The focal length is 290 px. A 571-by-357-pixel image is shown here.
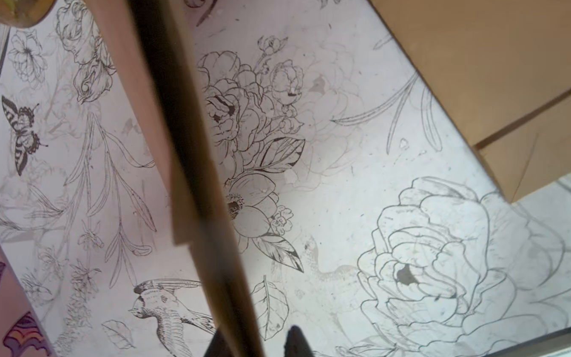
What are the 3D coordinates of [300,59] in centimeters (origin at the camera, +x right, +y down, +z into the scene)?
(1.1, -9.0, 23.3)

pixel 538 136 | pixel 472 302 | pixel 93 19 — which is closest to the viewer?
pixel 538 136

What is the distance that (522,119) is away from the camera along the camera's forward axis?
0.664 ft

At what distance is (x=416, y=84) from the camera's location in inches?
8.50

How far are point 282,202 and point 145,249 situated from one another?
160 millimetres

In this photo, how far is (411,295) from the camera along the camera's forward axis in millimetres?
235

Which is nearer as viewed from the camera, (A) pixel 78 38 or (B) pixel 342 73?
(B) pixel 342 73

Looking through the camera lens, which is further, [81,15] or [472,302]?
[81,15]

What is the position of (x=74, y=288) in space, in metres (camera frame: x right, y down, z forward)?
(-0.256, 0.125, 0.326)

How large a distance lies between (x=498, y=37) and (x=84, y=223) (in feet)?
1.337

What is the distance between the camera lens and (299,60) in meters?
0.233

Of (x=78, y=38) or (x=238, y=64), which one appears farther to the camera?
(x=78, y=38)

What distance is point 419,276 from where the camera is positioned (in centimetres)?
23.1

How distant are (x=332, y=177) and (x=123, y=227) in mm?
226

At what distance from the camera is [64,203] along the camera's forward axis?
313 mm

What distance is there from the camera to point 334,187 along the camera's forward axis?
239mm

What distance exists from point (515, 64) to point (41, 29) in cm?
43.5

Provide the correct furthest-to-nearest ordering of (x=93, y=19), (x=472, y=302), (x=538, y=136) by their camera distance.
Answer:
1. (x=93, y=19)
2. (x=472, y=302)
3. (x=538, y=136)

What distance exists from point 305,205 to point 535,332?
0.592 ft

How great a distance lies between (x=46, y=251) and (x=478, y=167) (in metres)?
0.455

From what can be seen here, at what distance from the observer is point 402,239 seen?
0.759 feet

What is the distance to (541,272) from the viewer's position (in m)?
0.212

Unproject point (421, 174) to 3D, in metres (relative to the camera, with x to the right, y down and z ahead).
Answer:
(0.100, -0.003, 0.222)
